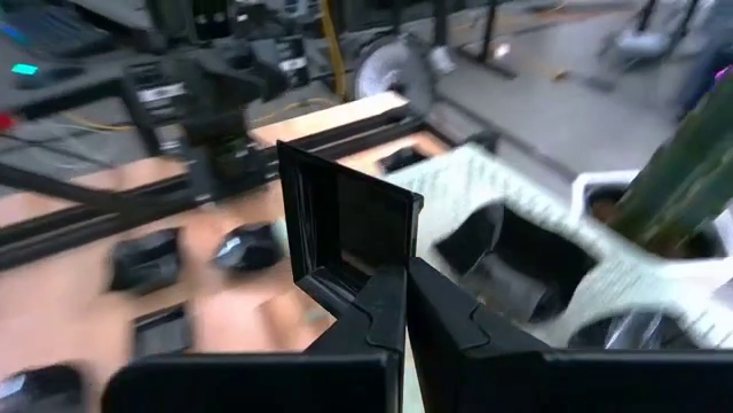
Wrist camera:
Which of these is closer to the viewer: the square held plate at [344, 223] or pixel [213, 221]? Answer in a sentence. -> Between the square held plate at [344, 223] and pixel [213, 221], the one closer to the camera is the square held plate at [344, 223].
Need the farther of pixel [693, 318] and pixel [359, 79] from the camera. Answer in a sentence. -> Ranking pixel [693, 318] and pixel [359, 79] by depth, the farther comes out as pixel [359, 79].
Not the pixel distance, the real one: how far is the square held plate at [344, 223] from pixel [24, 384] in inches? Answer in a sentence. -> The segment joining the square held plate at [344, 223] and pixel [24, 384] has a length of 16.3 inches.
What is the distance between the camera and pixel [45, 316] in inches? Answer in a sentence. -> The distance between the lens and pixel [45, 316] is 16.7 inches.
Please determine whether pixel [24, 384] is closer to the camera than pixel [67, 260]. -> Yes
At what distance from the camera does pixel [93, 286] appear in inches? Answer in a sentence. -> Pixel [93, 286] is at a depth of 17.9 inches.
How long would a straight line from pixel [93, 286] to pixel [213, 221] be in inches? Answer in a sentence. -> distance from pixel [93, 286] to pixel [213, 221] is roughly 6.4 inches
